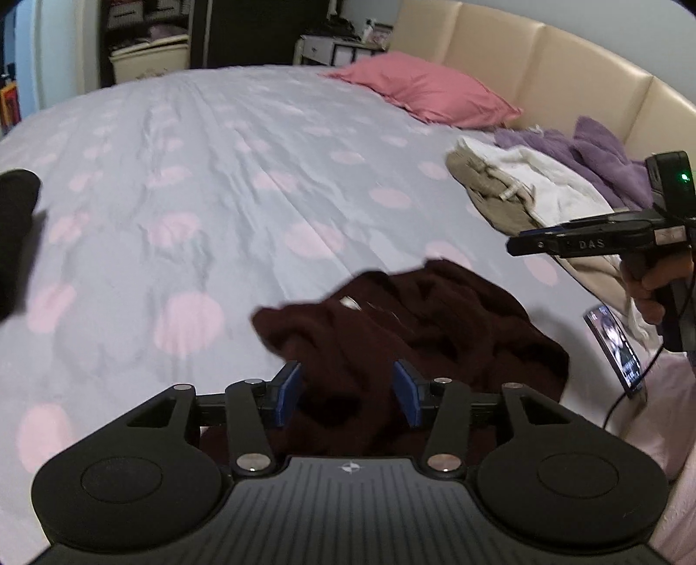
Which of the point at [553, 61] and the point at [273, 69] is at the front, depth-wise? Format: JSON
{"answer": "point at [553, 61]"}
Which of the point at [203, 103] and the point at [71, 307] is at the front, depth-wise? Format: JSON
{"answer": "point at [71, 307]"}
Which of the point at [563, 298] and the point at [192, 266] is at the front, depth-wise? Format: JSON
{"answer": "point at [192, 266]"}
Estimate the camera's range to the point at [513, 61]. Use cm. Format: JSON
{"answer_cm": 95.2}
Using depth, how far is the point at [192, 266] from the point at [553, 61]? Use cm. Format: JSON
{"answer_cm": 135.4}
